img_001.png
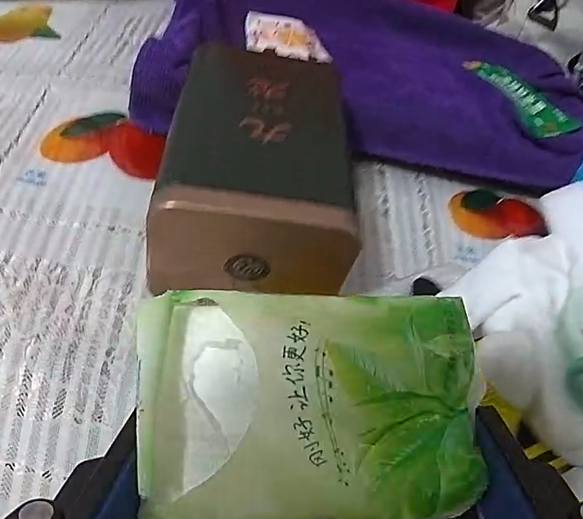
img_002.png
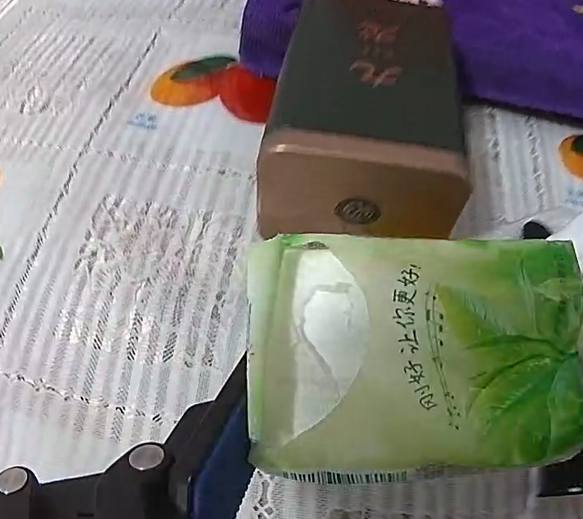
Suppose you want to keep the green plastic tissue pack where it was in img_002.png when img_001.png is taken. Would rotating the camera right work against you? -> yes
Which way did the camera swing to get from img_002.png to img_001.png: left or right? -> right
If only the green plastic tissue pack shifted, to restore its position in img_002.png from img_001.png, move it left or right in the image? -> right
